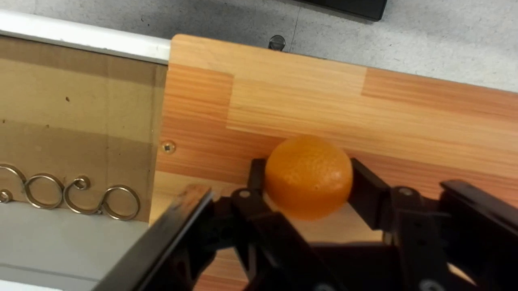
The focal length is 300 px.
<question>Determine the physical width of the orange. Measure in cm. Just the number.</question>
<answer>4.2</answer>
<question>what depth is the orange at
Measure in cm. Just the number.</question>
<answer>13.8</answer>
